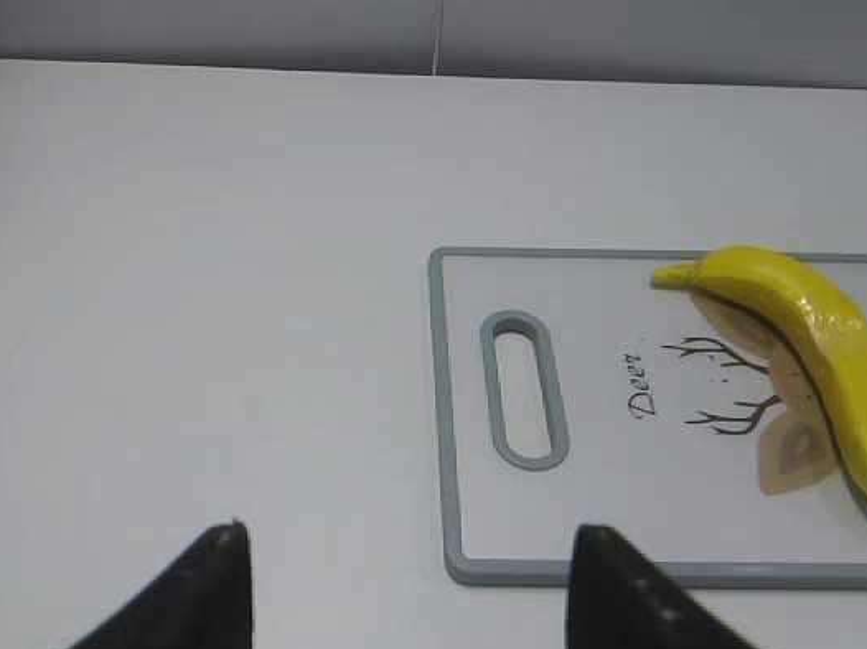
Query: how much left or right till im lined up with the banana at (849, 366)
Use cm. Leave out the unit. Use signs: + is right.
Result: 23
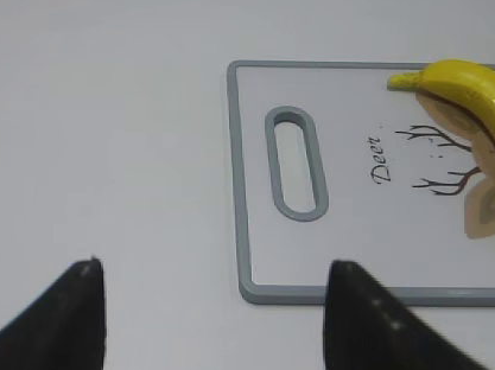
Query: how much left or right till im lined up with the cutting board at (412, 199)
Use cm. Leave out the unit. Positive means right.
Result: 15
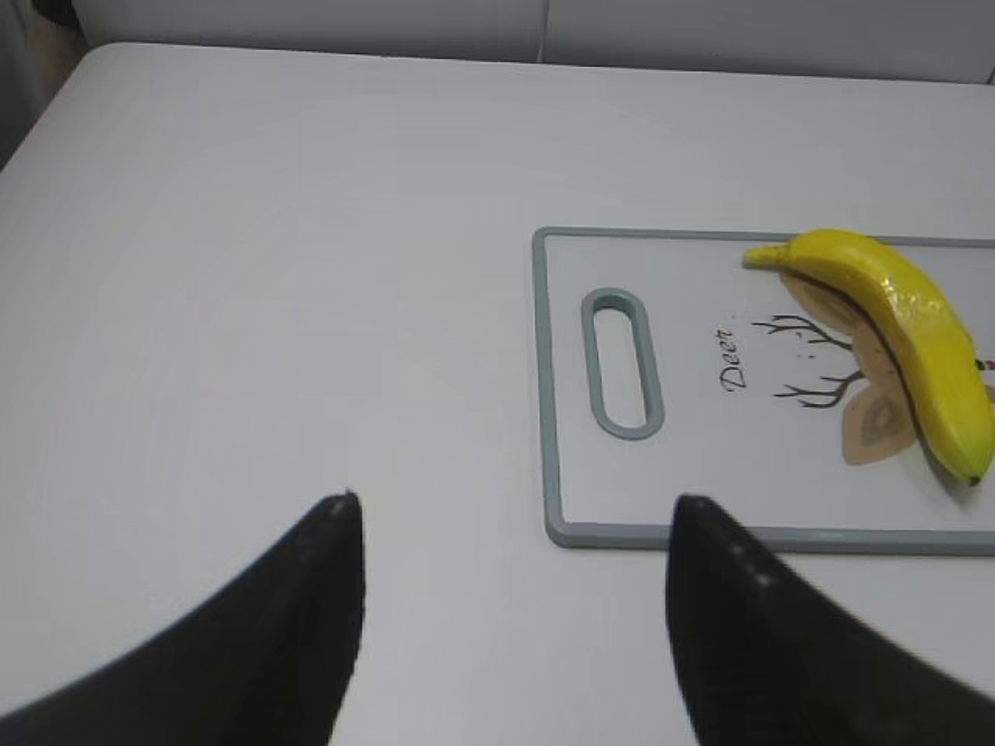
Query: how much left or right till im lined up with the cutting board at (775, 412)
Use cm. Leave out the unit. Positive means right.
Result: 15
